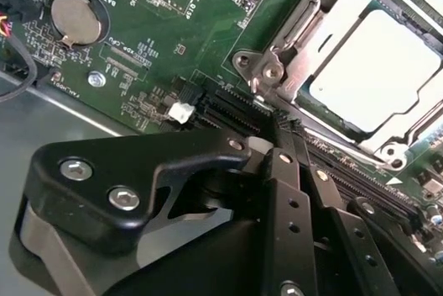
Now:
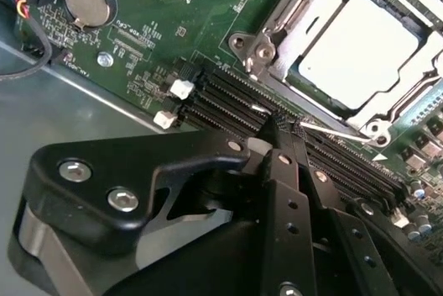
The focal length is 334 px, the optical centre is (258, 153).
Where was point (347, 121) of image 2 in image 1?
[361, 144]
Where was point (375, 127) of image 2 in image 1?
[391, 150]
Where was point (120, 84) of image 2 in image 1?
[113, 105]
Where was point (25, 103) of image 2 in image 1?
[9, 127]
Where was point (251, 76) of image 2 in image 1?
[257, 97]
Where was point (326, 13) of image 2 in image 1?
[341, 30]
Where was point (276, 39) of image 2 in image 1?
[285, 57]
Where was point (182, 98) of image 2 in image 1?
[181, 122]
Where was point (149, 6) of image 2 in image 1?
[145, 22]
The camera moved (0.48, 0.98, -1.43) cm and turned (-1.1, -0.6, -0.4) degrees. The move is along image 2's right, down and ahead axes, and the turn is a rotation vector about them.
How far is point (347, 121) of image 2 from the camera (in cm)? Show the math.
Match in image 1: (361, 144)
Lens distortion: small
Without the rotation = (361, 144) rotated by (1.1, 0.6, 0.4) degrees = (365, 138)
Shift in x = 365 - 347 = 18 px
Pixels from centre = 365 - 258 = 107 px
Depth = (focal length × move right - pixels from centre × move ahead) / shift = (334 × 0.48 - 107 × (-1.43)) / 18 = (160.32 - (-153.01)) / 18 = 313.33 / 18 = 17.4 cm
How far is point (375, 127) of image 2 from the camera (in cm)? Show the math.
Match in image 1: (391, 150)
Lens distortion: small
Without the rotation = (391, 150) rotated by (1.1, 0.6, 0.4) degrees = (395, 145)
Shift in x = 395 - 375 = 20 px
Pixels from centre = 395 - 258 = 137 px
Depth = (focal length × move right - pixels from centre × move ahead) / shift = (334 × 0.48 - 137 × (-1.43)) / 20 = (160.32 - (-195.91)) / 20 = 356.23 / 20 = 17.8 cm
